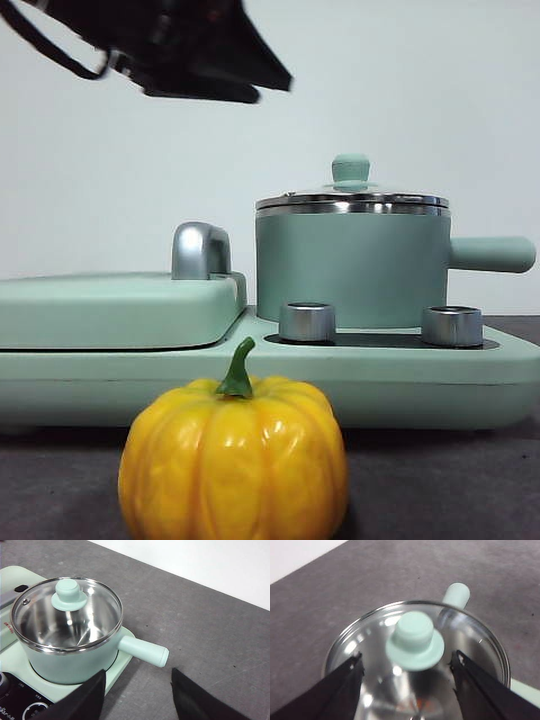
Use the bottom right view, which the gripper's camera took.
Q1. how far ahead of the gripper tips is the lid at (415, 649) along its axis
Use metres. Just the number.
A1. 0.075

